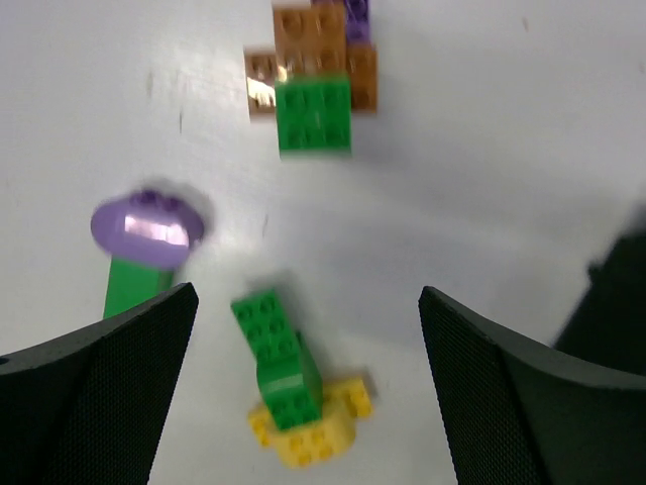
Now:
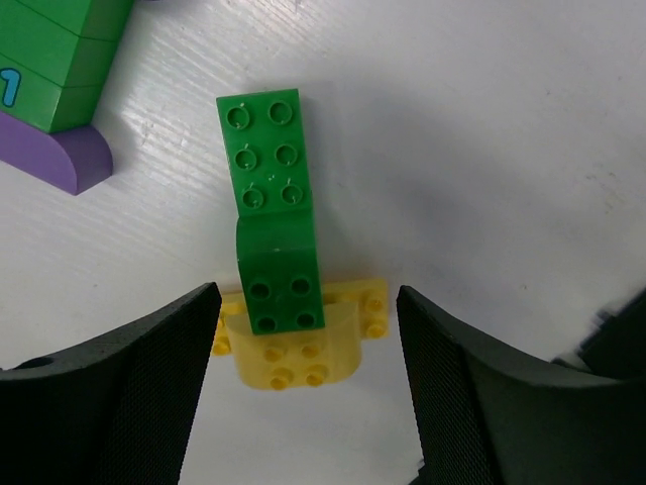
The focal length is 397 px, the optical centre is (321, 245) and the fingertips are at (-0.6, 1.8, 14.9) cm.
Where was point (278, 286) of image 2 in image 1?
[287, 402]
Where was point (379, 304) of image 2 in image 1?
[361, 393]
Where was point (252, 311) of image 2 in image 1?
[276, 419]
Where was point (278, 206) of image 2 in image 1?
[277, 355]
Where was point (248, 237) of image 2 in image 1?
[264, 377]
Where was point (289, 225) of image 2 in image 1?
[285, 366]
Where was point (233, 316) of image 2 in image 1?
[266, 423]
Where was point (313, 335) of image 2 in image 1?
[317, 425]
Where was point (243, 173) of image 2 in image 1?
[253, 341]
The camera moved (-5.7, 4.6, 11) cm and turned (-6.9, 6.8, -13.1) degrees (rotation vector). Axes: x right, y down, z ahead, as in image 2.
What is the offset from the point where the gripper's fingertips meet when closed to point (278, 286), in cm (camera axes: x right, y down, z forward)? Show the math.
Match in image 1: (287, 402)
Lens distortion: small
Without the rotation = (287, 402) rotated by (6.9, -6.8, 13.1) degrees = (212, 335)
Disparity in x = 212 - 278 = -66 px
Pixels from centre = 212 - 321 = -109 px
Depth = (focal length * move right - pixels from centre * move ahead) / disparity = (397 * (-5.7) - (-109) * 11) / (-66) = (-2262.9 - (-1199)) / (-66) = -1063.9 / (-66) = 16.1 cm
Right of the camera = (x - centre x) * depth / focal length = (278 - 321) * 16.1 / 397 = -1.7 cm
Down from the camera = (y - centre y) * depth / focal length = (286 - 245) * 16.1 / 397 = 1.7 cm
Offset = (right, down, depth) - fingertips = (-1.7, 1.7, 16.1) - (-0.6, 1.8, 14.9) = (-1.1, -0.1, 1.2) cm
Between the fingers? maybe
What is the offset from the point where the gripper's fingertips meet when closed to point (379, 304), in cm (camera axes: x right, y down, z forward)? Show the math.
Match in image 1: (361, 393)
Lens distortion: small
Without the rotation = (361, 393) rotated by (6.9, -6.8, 13.1) degrees = (286, 341)
Disparity in x = 286 - 379 = -93 px
Pixels from centre = 286 - 321 = -35 px
Depth = (focal length * move right - pixels from centre * move ahead) / disparity = (397 * (-5.7) - (-35) * 11) / (-93) = (-2262.9 - (-385)) / (-93) = -1877.9 / (-93) = 20.2 cm
Right of the camera = (x - centre x) * depth / focal length = (379 - 321) * 20.2 / 397 = 3.0 cm
Down from the camera = (y - centre y) * depth / focal length = (304 - 245) * 20.2 / 397 = 3.0 cm
Offset = (right, down, depth) - fingertips = (3.0, 3.0, 20.2) - (-0.6, 1.8, 14.9) = (3.6, 1.2, 5.3) cm
Between the fingers? no
